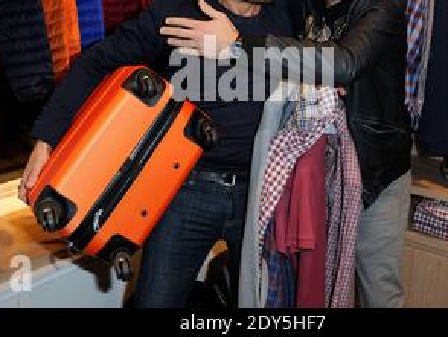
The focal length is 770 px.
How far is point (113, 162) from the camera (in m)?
1.810
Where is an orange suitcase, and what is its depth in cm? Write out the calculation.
Location: (121, 165)
Opposite edges: (70, 247), (171, 86)
Size in pixels = sqrt((171 - 70)**2 + (247 - 86)**2) = 190 px
Real size ~ 45.2 cm
Distance = focal length * real size / size in pixels = 770 * 45.2 / 190 = 183.2 cm
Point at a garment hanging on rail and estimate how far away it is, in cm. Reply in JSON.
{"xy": [444, 41], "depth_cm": 238.9}
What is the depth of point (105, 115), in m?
1.810
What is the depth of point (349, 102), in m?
2.020
